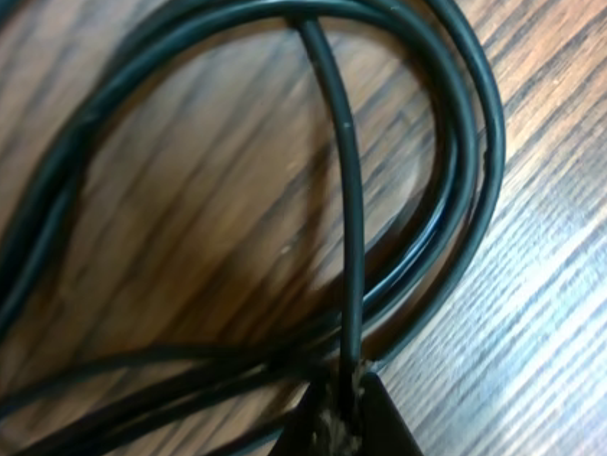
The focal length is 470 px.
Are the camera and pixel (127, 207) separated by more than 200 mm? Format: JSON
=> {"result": false}
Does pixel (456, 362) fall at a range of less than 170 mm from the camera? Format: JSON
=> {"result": true}
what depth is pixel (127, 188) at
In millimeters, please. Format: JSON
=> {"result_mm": 98}
